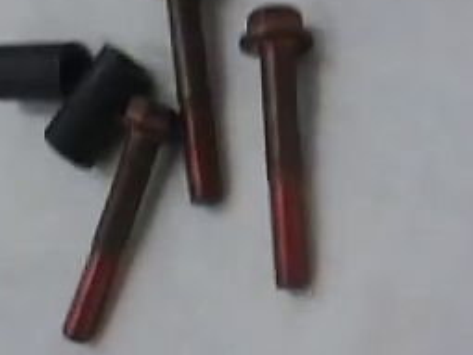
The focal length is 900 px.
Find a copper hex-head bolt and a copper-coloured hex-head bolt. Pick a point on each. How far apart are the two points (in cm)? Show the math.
Copper hex-head bolt: at (147, 119), depth ≈ 25.4 cm
Copper-coloured hex-head bolt: at (275, 36), depth ≈ 24.0 cm
Gap in the image plane ≈ 4.1 cm
Depth gap = 25.4 - 24.0 = 1.4 cm
Straight-line distance = sqrt(gap in the image plane^2 + depth gap^2) = sqrt(4.1^2 + 1.4^2) = 4.3 cm
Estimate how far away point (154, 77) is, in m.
0.274
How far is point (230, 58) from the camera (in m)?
0.263
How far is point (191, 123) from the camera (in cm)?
25.4
